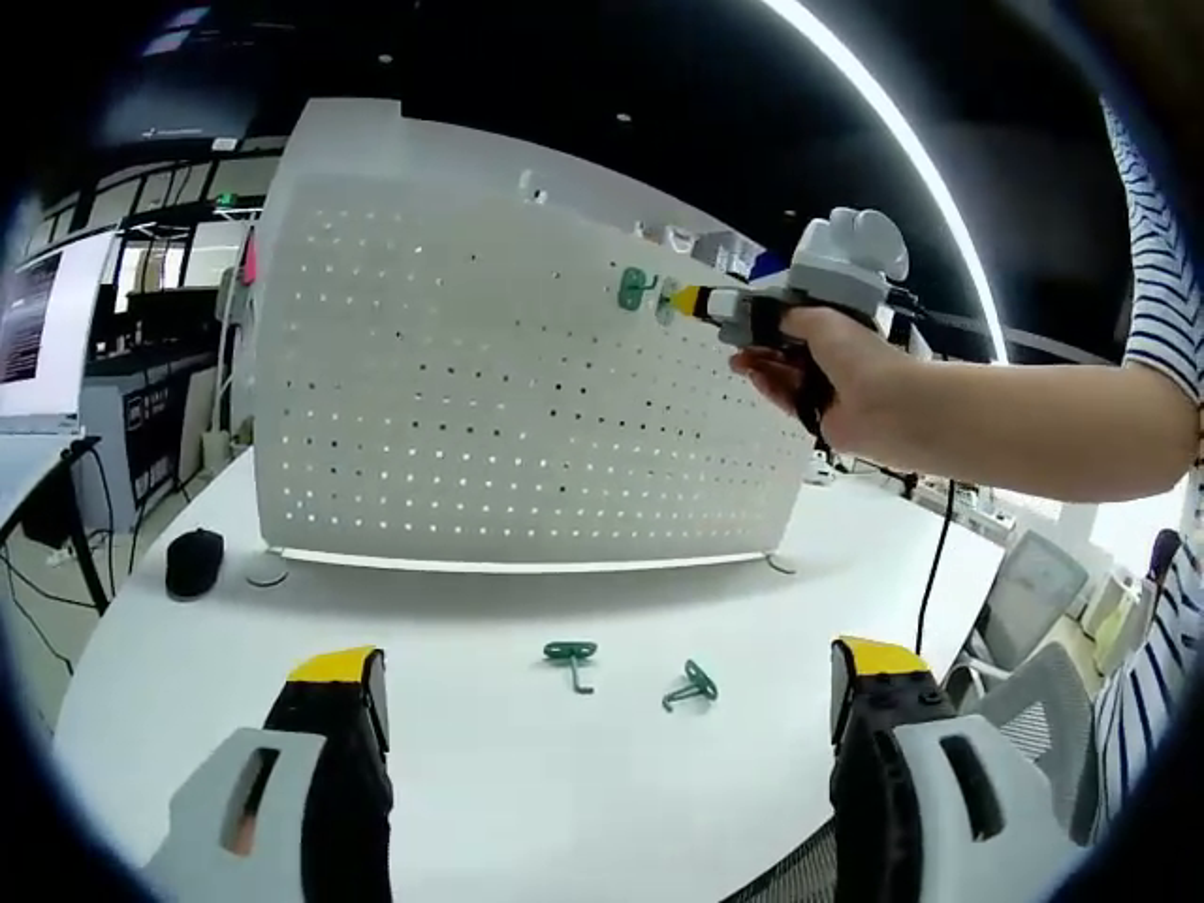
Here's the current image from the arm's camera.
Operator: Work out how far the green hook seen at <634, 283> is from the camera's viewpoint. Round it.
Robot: 0.37 m
